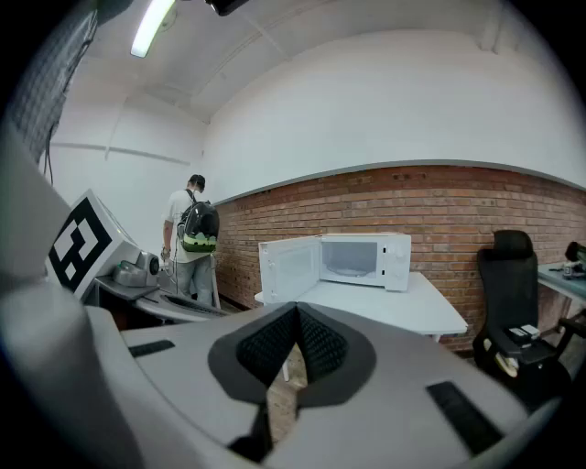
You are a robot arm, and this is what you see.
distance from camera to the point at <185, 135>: 164.4 cm
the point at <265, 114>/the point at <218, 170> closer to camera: the point at <265, 114>
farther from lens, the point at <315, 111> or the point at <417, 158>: the point at <315, 111>
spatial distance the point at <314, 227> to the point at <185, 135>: 258.5 cm
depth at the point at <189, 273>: 121.4 cm
